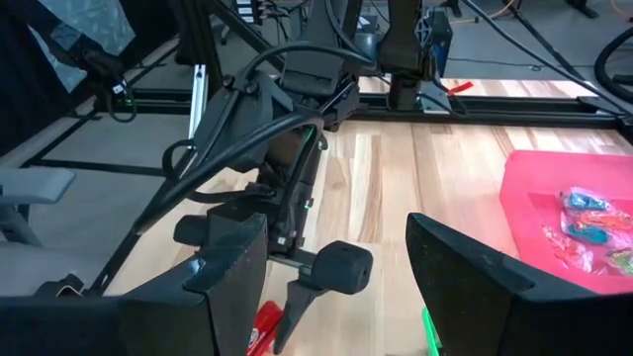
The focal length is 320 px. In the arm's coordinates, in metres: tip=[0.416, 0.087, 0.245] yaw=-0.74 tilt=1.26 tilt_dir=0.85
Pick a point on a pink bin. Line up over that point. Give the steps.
Pink bin: at (541, 172)
Going straight down, the gripper lands: below the picture
Error right in the picture ≈ 0.283 m
Error up in the picture ≈ 0.265 m
Picture right, in the arm's axes = (cos(yaw), sin(yaw)) = (cos(-0.74), sin(-0.74)) = (0.738, -0.674)
Picture up, in the arm's axes = (-sin(yaw), cos(yaw)) = (0.674, 0.738)
Move = error right × picture right + error up × picture up = 0.283 × (0.738, -0.674) + 0.265 × (0.674, 0.738) = (0.387, 0.005) m
Goal = tip + move = (0.416, 0.087) + (0.387, 0.005) = (0.803, 0.092) m
Distance to move = √(0.387² + 0.005²) = 0.387 m
Already lined up (within 0.02 m)? 0.387 ≥ 0.02, so no
